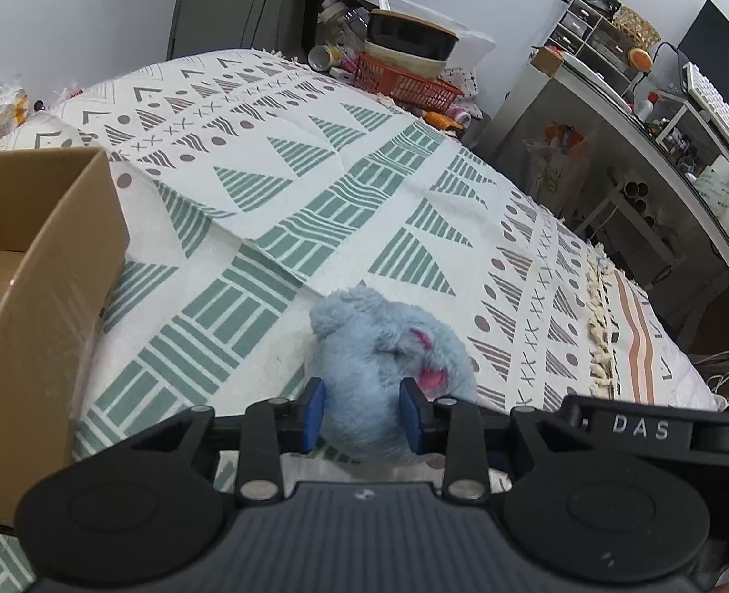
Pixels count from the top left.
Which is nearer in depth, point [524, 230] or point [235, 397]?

Point [235, 397]

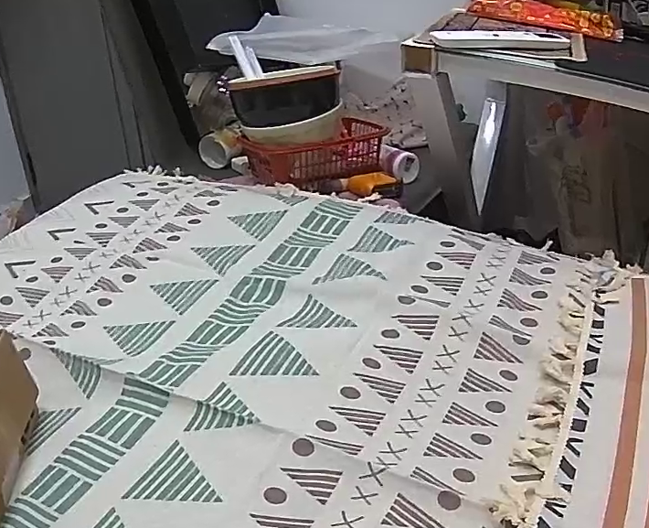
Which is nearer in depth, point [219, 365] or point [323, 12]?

Point [219, 365]

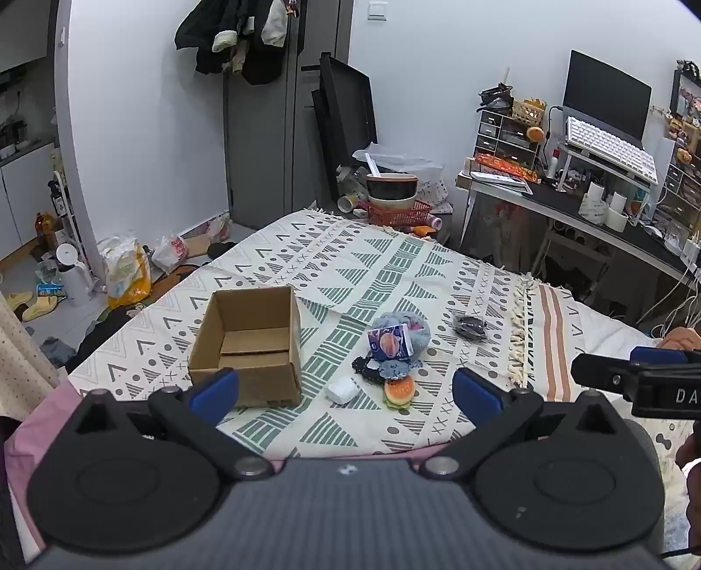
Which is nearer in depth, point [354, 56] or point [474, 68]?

Point [474, 68]

